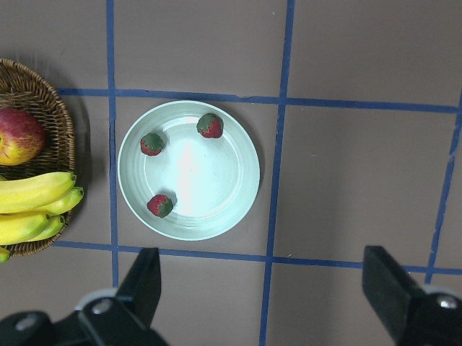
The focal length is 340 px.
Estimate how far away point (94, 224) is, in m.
0.52
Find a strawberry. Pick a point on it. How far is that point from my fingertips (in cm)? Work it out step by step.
Where the fingertips would meet: at (261, 253), depth ≈ 15.9 cm
Strawberry: at (209, 126), depth ≈ 44.5 cm
Forward = object depth - fingertip depth = 44.5 - 15.9 = 28.6 cm
Right of the fingertips ≈ -4.7 cm
Down from the fingertips ≈ -9.9 cm
Total distance = √(forward² + right² + down²) = √(28.6² + (-4.7)² + (-9.9)²) = 30.6 cm
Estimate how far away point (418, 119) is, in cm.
45.8
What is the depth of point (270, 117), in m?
0.47
